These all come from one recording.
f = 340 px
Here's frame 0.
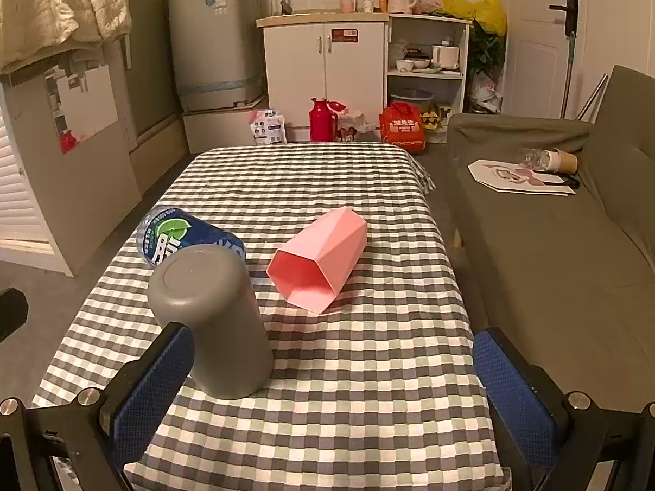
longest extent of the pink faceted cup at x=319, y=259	10.8 centimeters.
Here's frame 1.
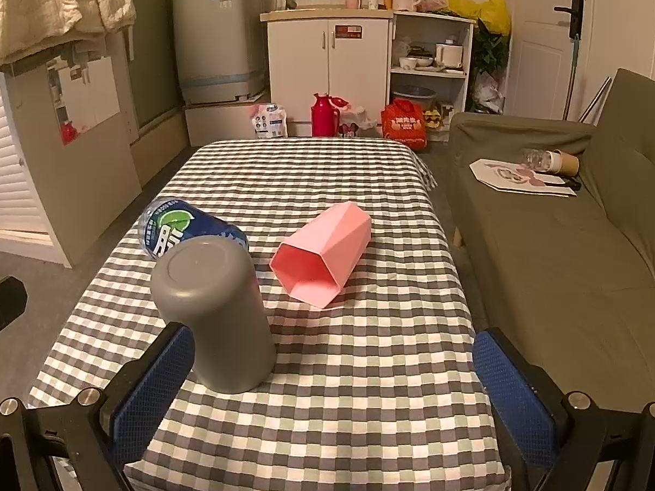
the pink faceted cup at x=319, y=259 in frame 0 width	5.9 centimeters.
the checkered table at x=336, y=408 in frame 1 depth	21.1 centimeters.
